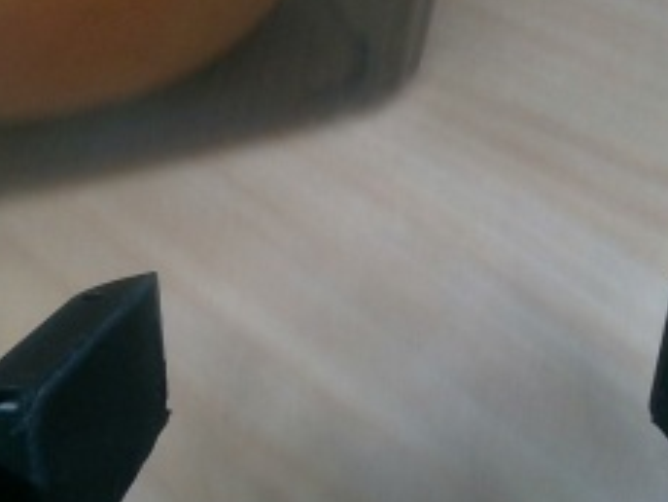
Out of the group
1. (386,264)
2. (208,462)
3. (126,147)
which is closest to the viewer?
(208,462)

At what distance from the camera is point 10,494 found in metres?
0.061

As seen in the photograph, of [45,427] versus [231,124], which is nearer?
[45,427]

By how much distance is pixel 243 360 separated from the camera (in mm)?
140

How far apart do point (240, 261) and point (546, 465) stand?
0.272 ft

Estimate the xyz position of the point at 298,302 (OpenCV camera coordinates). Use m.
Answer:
(-0.008, 0.012, 0.148)

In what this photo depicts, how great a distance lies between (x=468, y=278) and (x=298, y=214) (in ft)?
0.149

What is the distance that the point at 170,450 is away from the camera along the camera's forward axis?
129 millimetres

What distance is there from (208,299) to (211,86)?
7.3 cm

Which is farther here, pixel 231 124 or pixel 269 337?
pixel 231 124

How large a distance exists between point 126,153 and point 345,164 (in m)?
0.060

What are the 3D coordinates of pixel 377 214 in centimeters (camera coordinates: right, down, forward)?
(1.1, -0.9, 16.2)

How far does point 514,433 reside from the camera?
12.9cm

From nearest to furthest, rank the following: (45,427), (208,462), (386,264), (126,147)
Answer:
(45,427), (208,462), (386,264), (126,147)

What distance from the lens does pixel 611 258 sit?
6.02 inches

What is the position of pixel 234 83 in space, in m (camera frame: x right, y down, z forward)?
(-0.029, -0.050, 0.191)

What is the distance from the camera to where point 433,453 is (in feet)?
0.416

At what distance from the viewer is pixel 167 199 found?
167 mm

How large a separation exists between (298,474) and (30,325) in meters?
0.072

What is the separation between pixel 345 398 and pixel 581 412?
5.0 cm

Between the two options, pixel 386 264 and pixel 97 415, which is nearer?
pixel 97 415

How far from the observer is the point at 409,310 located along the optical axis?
0.146 meters

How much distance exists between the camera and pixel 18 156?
0.176 meters
